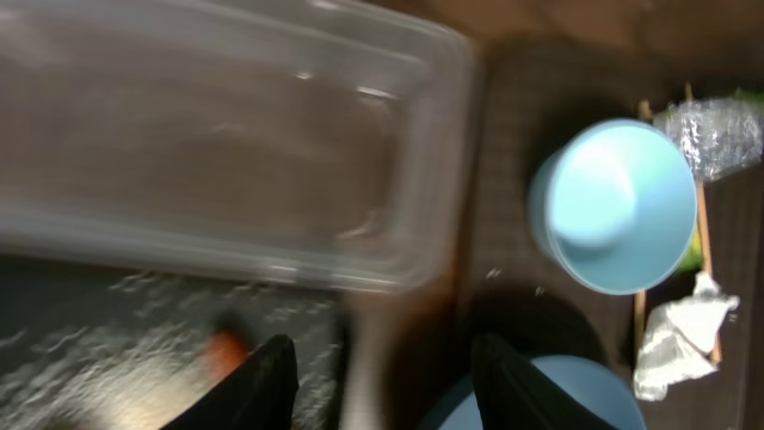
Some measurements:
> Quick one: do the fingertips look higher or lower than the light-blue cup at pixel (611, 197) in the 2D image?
lower
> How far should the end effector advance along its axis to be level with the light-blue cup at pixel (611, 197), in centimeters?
21.9cm
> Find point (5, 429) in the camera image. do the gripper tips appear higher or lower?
higher
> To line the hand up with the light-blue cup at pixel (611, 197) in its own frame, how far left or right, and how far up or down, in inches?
7.3in to the right; 2.1in down
